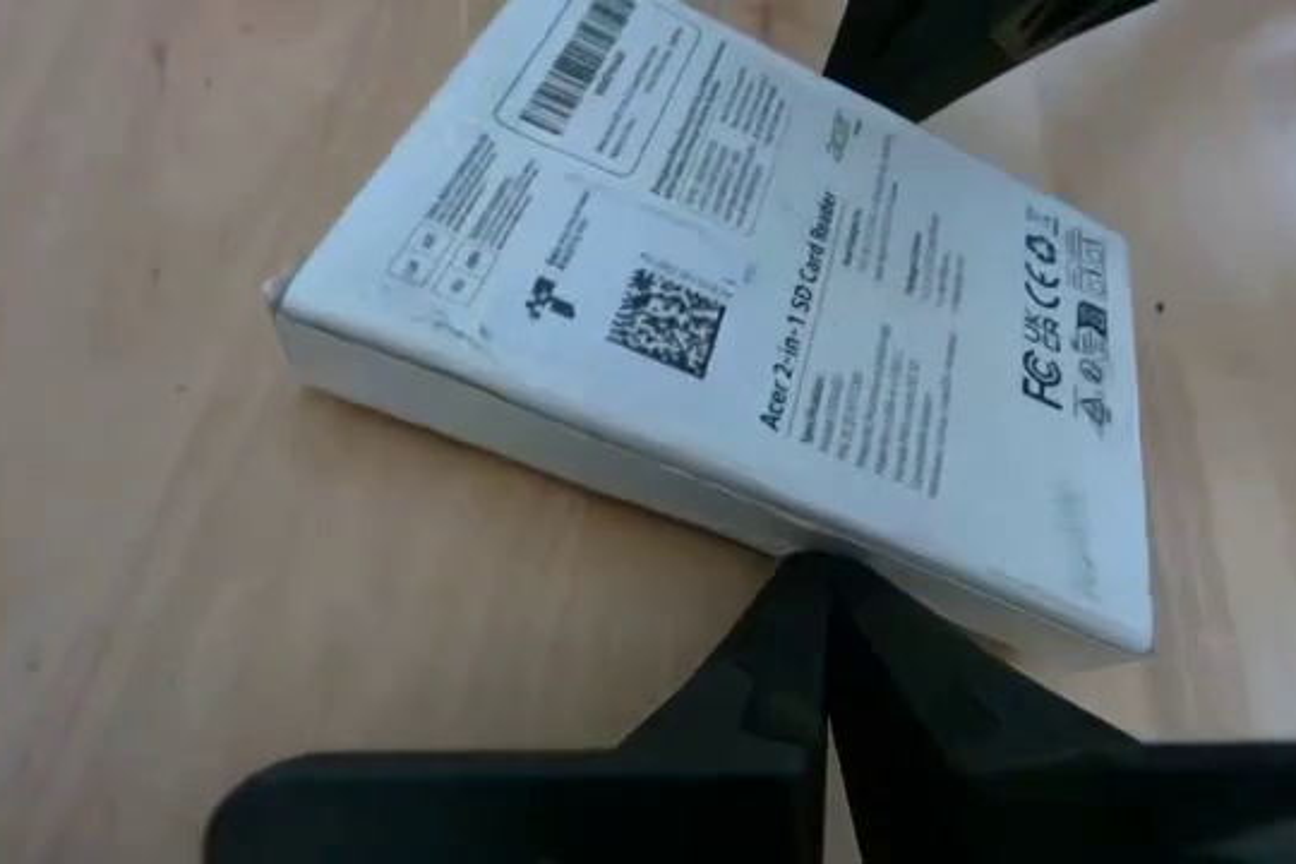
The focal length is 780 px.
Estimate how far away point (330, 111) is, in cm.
11.7
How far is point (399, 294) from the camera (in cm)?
8.2
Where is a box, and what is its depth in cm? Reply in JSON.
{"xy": [762, 517], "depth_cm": 9.4}
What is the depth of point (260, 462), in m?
0.093
